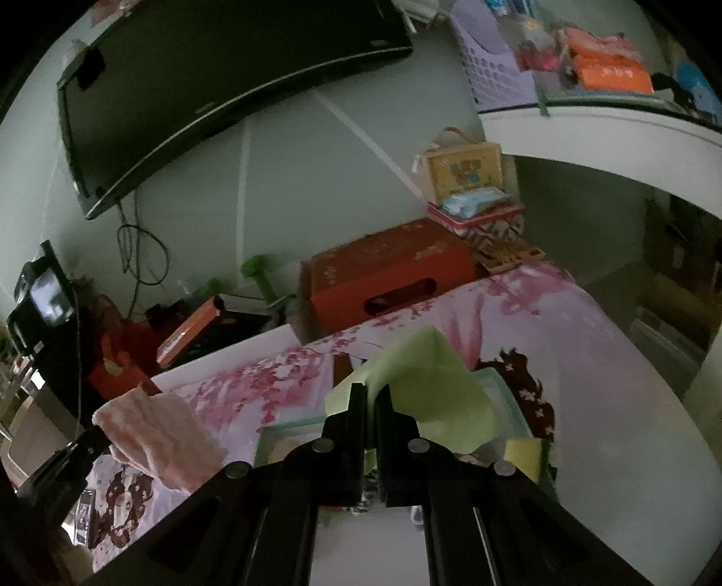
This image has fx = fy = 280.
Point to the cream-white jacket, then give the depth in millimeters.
I can't answer that: there isn't a cream-white jacket in the photo.
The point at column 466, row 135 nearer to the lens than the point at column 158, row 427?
No.
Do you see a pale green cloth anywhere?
Yes.
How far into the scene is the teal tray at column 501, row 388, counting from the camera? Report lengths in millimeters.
Roughly 268 millimeters.
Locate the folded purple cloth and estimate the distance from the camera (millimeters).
I can't answer that: there isn't a folded purple cloth in the photo.
